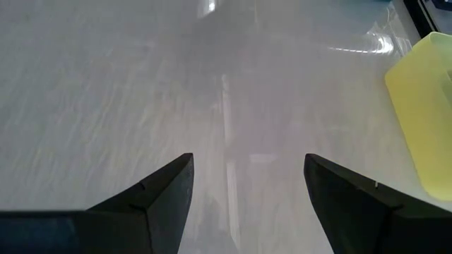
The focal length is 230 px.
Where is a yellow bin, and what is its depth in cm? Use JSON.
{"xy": [422, 106], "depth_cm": 25.4}
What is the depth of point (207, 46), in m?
0.257
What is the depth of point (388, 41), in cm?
34.6
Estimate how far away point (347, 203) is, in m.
0.073
